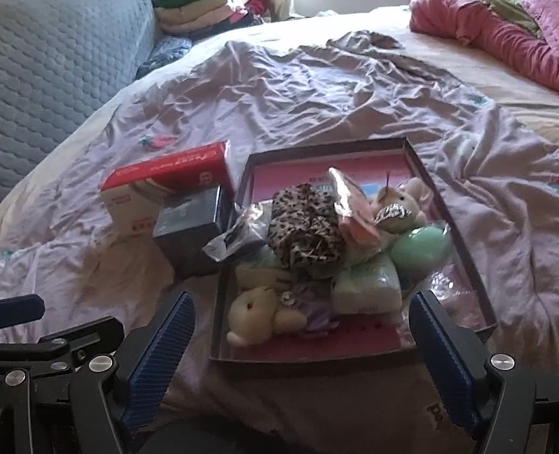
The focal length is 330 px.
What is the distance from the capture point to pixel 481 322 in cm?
22.0

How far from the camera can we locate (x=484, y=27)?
0.77 metres

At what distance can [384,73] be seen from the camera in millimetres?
700

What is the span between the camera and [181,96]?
0.78 m

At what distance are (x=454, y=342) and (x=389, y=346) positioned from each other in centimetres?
17.4

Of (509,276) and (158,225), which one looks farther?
(158,225)

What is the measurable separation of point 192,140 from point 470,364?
63.0 centimetres

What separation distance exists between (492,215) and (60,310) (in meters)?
0.52

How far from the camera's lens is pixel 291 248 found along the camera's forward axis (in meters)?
0.26

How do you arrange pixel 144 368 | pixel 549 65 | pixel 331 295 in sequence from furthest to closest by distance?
pixel 549 65
pixel 331 295
pixel 144 368

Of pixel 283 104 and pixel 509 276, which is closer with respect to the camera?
pixel 509 276

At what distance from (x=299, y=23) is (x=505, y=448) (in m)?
1.84

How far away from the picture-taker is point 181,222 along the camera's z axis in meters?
0.34

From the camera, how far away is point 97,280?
37.5 cm

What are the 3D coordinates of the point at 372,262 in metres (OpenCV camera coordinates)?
(0.076, 0.029, 0.263)

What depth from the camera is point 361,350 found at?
0.810ft

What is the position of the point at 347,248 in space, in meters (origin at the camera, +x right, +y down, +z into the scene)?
(0.053, 0.017, 0.261)

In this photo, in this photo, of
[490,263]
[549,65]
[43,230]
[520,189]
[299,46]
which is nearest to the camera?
[490,263]

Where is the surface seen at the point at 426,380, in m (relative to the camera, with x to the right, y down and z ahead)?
(0.120, 0.131, 0.239)

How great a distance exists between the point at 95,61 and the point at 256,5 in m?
1.52

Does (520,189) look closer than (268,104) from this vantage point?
Yes

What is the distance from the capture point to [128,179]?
393 mm

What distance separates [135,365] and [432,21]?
1.33 m
